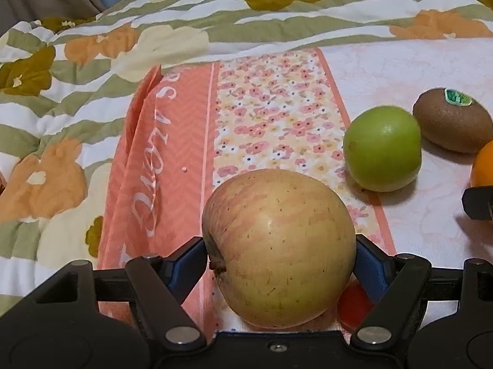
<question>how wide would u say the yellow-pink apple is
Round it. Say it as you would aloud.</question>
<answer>Six centimetres.</answer>
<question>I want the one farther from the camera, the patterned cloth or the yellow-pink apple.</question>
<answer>The patterned cloth.</answer>
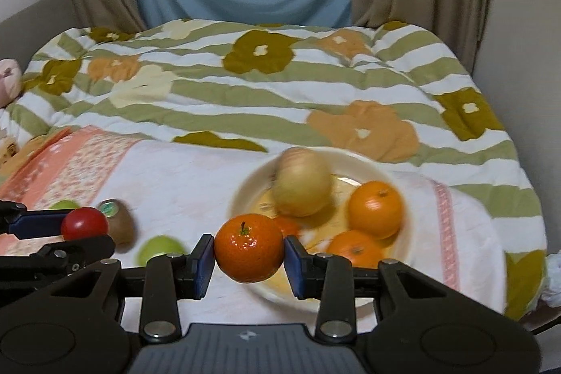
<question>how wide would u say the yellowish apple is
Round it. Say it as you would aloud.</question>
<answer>Six centimetres.</answer>
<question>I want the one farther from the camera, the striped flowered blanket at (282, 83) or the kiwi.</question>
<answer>The striped flowered blanket.</answer>
